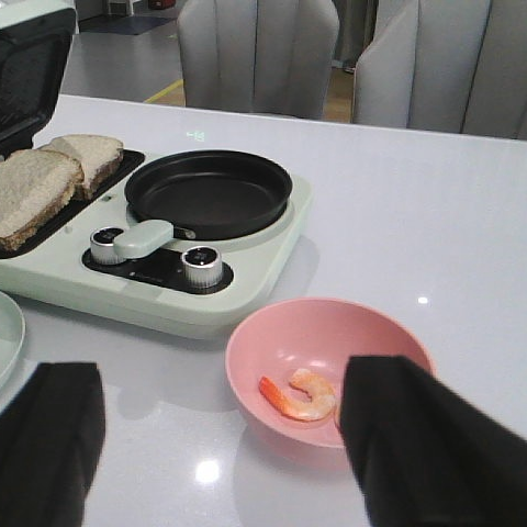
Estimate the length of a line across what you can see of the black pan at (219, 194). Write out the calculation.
Actual size: about 15.7 cm
Edge pixels: (125, 195), (288, 195)
Apparent size = 288 - 125 = 163 px
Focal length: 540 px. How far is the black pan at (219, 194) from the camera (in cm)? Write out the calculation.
Distance from the camera = focal length * actual size / apparent size = 540 * 15.7 / 163 = 52.0 cm
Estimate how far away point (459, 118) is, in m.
1.233
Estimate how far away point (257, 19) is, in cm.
171.3
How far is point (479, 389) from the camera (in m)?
0.405
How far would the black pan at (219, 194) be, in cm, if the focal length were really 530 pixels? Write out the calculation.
Distance from the camera = focal length * actual size / apparent size = 530 * 15.7 / 163 = 51.0 cm
